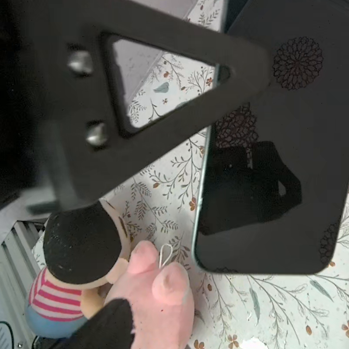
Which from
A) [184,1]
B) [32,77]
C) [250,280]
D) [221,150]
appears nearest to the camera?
[32,77]

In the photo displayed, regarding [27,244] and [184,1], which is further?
[27,244]

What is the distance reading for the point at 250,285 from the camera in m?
0.343

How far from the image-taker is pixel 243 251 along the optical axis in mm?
132

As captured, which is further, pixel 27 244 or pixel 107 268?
pixel 27 244

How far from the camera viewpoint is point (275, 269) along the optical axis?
135mm

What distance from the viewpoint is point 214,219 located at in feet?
0.425

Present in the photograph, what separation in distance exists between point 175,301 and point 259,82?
27.0cm

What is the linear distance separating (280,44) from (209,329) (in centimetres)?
33.9

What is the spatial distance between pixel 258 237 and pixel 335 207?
0.039 metres

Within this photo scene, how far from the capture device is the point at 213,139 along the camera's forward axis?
0.121 metres

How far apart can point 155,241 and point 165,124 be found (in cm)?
36.1

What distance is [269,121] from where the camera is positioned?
117mm

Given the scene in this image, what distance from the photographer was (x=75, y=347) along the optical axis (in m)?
0.086

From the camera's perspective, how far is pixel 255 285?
339 mm

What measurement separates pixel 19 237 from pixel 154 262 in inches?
15.18

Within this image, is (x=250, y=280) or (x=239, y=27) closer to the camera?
(x=239, y=27)

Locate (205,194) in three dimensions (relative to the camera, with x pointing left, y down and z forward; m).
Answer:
(-0.014, 0.008, 0.127)

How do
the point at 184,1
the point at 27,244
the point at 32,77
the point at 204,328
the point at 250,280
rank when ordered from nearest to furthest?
the point at 32,77 < the point at 250,280 < the point at 204,328 < the point at 184,1 < the point at 27,244

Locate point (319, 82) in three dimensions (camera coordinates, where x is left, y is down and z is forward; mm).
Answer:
(-60, -37, 110)

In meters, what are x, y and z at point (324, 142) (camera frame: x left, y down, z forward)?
(-0.066, -0.013, 0.117)

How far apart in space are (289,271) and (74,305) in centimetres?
36.3

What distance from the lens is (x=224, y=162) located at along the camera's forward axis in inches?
4.85
